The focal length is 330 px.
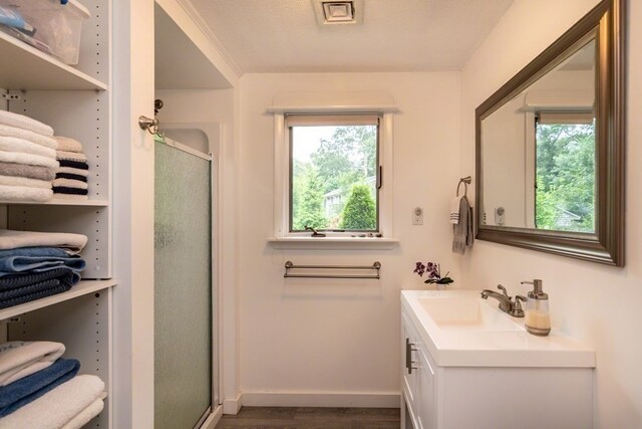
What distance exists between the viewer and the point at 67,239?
3.08 feet

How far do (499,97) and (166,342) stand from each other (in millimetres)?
1958

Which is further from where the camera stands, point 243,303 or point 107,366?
point 243,303

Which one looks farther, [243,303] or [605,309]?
[243,303]

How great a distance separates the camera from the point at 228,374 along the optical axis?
216 cm

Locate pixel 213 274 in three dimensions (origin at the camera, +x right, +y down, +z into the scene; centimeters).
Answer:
(-68, 38, 210)

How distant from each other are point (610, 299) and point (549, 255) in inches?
11.6

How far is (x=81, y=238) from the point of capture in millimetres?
989

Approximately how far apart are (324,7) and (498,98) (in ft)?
3.06

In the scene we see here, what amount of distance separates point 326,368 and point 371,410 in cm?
39

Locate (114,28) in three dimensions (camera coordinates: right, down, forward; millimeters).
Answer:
(-681, -613, 1105)

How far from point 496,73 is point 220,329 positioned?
2139 mm

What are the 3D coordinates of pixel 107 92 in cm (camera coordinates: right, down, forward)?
(-69, -39, 109)

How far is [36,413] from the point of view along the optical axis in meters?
0.79

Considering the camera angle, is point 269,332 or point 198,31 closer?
point 198,31

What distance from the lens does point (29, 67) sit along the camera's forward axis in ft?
2.96

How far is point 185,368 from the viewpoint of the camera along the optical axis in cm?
176

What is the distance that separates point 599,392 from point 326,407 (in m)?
1.62

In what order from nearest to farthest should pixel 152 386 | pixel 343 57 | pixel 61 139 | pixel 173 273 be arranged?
pixel 61 139 < pixel 152 386 < pixel 173 273 < pixel 343 57

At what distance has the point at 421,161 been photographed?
7.21 feet

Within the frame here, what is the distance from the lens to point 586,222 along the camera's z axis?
1038 millimetres

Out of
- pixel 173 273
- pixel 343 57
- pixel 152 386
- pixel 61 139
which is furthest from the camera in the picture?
pixel 343 57

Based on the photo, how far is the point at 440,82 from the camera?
219 cm
